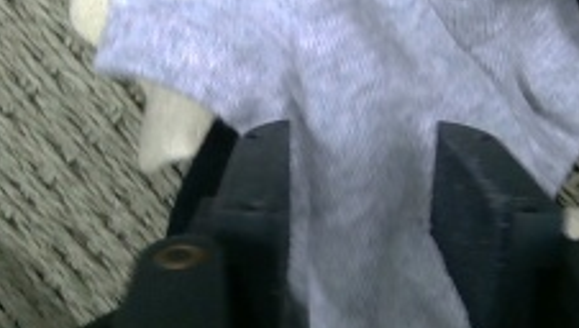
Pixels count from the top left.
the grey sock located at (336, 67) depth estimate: 10.4 cm
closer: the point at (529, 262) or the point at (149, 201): the point at (529, 262)
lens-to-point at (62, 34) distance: 17.0 cm
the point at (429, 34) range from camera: 11.6 cm
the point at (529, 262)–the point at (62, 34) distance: 15.0 cm
